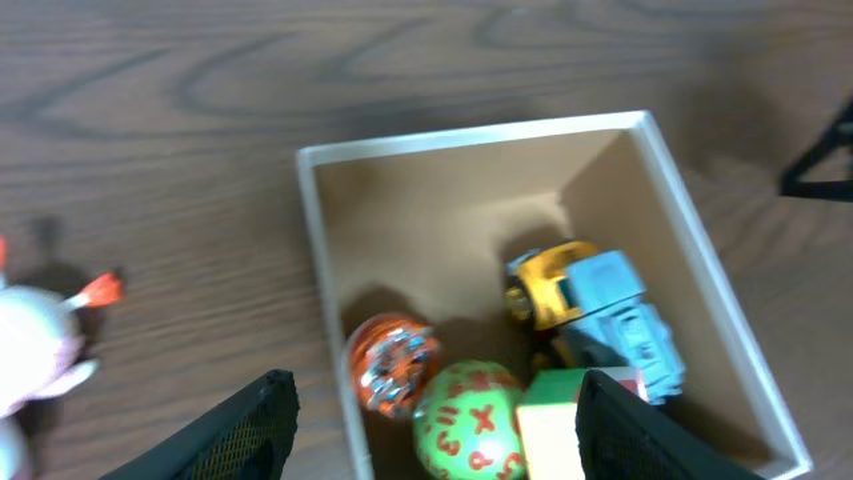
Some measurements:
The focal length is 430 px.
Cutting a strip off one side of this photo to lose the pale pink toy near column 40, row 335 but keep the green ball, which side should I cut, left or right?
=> Left
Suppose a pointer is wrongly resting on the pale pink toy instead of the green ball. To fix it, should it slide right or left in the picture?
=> Right
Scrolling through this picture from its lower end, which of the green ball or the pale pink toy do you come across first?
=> The green ball
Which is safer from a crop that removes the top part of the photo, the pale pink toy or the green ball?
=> The green ball
